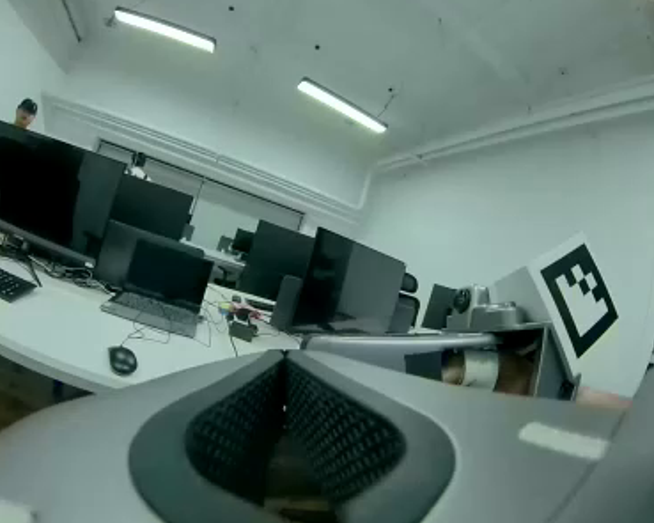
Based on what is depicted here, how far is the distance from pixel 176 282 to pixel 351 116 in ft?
8.819

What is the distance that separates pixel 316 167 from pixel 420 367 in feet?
13.129

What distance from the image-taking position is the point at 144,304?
0.809 metres

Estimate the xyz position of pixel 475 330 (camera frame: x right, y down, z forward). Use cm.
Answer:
(9.7, 4.6, 16.9)

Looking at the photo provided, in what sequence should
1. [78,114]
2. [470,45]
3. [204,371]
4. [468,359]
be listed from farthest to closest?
[78,114], [470,45], [468,359], [204,371]

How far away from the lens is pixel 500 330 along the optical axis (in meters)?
0.144

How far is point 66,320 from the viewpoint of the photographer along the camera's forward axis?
0.491m

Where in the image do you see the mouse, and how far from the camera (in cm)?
(124,360), 45.3 cm

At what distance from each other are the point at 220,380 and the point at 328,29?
3125 mm

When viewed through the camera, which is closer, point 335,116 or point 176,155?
point 176,155

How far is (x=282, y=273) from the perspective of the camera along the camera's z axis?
4.216ft

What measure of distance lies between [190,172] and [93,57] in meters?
2.285

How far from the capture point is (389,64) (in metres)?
2.432

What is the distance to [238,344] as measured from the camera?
854mm

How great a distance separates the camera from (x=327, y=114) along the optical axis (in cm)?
348.4

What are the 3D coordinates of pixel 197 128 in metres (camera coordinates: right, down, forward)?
(-1.704, -1.775, 3.023)

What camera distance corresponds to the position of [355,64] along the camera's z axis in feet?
8.316

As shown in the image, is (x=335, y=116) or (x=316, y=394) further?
(x=335, y=116)
